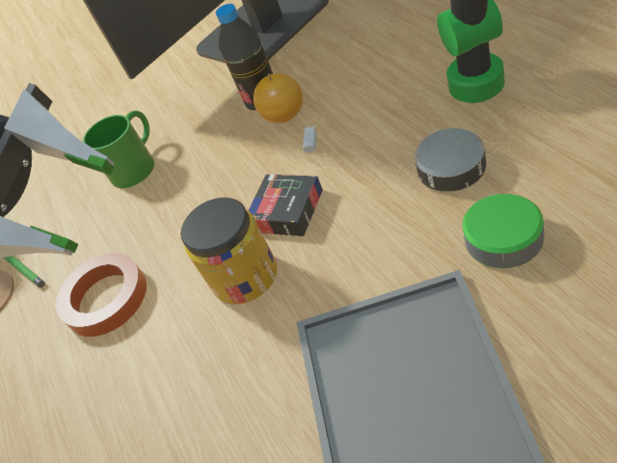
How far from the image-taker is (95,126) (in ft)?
3.239

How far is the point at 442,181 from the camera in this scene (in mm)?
791

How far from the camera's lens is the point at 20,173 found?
1.496 ft

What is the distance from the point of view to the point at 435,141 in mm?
821

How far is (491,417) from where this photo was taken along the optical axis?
609 mm

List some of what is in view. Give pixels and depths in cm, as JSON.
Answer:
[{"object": "can", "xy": [503, 231], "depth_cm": 70.2}, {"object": "plug", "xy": [309, 140], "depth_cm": 92.8}]

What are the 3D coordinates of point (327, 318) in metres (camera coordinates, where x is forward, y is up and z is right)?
(0.725, -0.096, 0.021)

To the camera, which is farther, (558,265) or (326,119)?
(326,119)

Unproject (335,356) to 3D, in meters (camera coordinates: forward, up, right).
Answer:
(0.699, -0.133, 0.028)

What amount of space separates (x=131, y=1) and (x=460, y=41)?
19.24 inches

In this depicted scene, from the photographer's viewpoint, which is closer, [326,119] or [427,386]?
[427,386]

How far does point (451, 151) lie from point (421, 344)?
0.253 meters

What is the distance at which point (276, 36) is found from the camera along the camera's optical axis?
1.140 m

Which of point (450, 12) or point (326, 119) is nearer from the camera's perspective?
point (450, 12)

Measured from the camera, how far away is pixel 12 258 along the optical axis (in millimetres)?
950

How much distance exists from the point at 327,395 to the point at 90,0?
645 mm

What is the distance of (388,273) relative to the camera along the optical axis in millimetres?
753

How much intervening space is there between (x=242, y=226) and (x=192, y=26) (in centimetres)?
49.6
